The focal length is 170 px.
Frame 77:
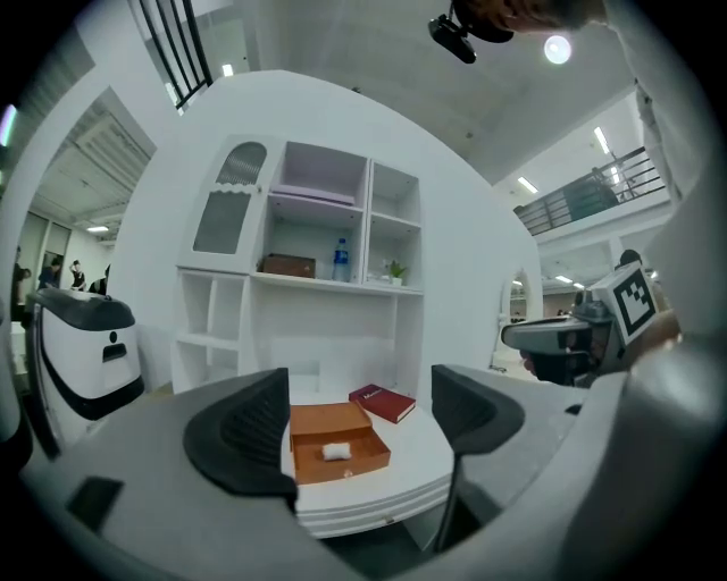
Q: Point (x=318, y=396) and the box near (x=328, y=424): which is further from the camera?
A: Point (x=318, y=396)
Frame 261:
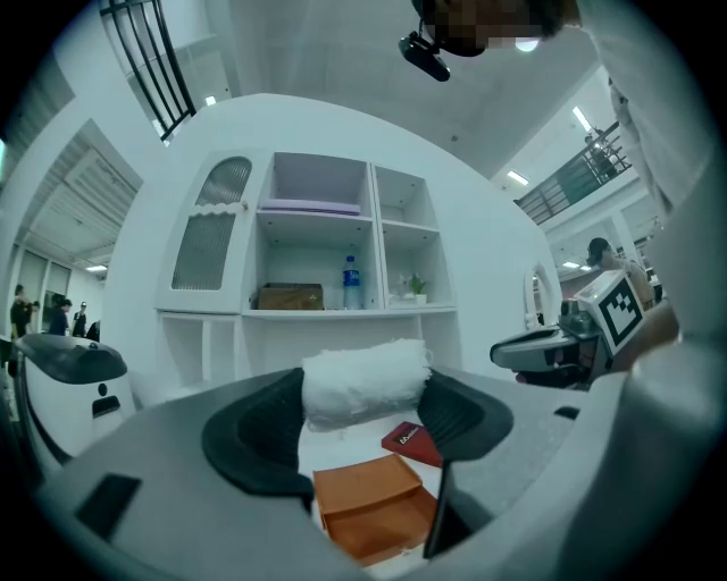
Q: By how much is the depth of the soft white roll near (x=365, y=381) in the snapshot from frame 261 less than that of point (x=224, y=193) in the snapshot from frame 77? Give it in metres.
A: 0.442 meters
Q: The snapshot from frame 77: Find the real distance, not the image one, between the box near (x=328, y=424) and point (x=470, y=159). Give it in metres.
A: 5.469 meters
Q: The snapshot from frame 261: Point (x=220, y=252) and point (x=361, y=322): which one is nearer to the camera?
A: Point (x=220, y=252)
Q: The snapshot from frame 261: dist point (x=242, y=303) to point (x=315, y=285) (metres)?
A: 0.250 meters
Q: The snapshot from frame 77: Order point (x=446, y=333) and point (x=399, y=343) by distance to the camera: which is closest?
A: Point (x=399, y=343)
